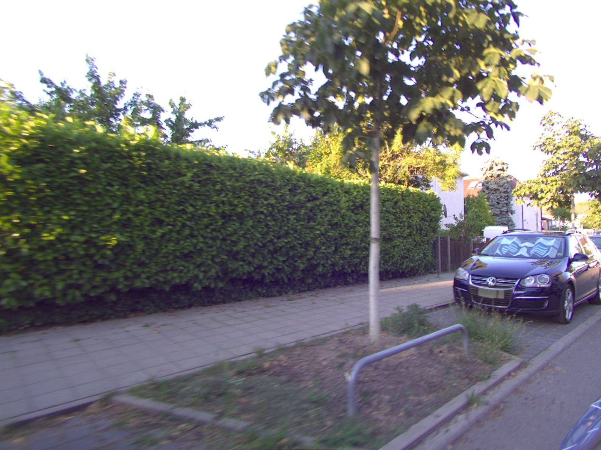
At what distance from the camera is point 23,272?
470 cm

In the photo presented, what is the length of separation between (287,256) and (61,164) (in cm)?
420

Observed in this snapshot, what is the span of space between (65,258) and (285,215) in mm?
3690

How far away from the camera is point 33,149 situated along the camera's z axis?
15.3 feet

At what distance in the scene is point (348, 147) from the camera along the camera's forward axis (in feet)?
13.6

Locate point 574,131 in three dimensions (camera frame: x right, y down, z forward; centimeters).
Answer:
(793, -262, 1070)

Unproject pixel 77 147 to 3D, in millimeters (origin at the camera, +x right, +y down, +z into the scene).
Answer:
(-2948, -989, 4936)

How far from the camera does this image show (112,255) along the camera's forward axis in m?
5.32

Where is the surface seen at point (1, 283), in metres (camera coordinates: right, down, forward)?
(-3.64, 0.69, 4.57)

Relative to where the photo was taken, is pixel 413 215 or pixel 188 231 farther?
pixel 413 215

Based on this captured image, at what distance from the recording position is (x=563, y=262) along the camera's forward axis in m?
5.95

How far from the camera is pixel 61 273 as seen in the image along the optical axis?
496cm

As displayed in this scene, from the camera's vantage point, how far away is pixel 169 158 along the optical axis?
19.1 ft

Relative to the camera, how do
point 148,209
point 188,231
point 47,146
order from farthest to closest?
point 188,231 → point 148,209 → point 47,146

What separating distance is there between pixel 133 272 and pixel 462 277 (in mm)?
5332

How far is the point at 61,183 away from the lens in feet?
15.8

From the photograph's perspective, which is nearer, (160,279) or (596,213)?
(160,279)

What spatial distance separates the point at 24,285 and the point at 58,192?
1.18m

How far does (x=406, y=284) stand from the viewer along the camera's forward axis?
9308 mm

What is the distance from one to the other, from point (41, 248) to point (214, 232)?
2383 millimetres

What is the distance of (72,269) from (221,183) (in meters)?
2.52

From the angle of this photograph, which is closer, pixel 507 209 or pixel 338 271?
pixel 338 271

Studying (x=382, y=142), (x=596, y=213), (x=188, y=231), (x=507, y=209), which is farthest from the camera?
(x=507, y=209)
